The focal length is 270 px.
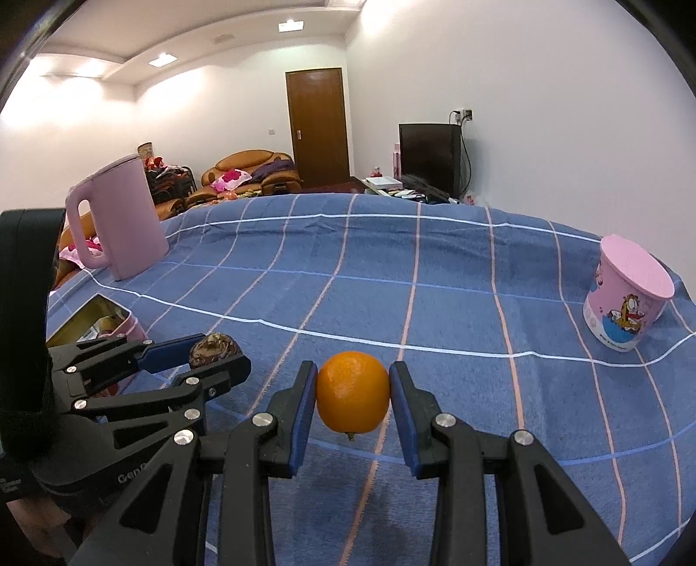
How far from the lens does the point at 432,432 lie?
7.1 cm

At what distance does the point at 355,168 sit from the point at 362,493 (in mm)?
4514

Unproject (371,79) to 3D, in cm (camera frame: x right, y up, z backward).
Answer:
(24.2, 258.8, -234.9)

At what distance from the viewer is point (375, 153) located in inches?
116.74

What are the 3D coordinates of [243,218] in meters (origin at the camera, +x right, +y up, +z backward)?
(-0.168, 0.127, -0.382)

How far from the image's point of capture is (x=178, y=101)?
2.65 metres

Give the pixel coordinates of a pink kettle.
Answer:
(119,220)

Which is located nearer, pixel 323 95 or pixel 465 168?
pixel 465 168

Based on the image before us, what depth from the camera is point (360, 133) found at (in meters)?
3.33

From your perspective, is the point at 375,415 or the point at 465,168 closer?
the point at 375,415

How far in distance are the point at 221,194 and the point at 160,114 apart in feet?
7.46

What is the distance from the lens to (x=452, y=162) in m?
1.29

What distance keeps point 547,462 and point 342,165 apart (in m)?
4.61

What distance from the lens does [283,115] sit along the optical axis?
3.34 metres

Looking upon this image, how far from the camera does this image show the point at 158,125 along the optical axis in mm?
2742

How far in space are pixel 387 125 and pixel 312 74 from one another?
2086mm

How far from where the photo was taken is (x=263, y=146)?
11.604ft

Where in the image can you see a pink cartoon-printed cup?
[624,298]

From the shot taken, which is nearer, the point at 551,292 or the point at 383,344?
the point at 383,344
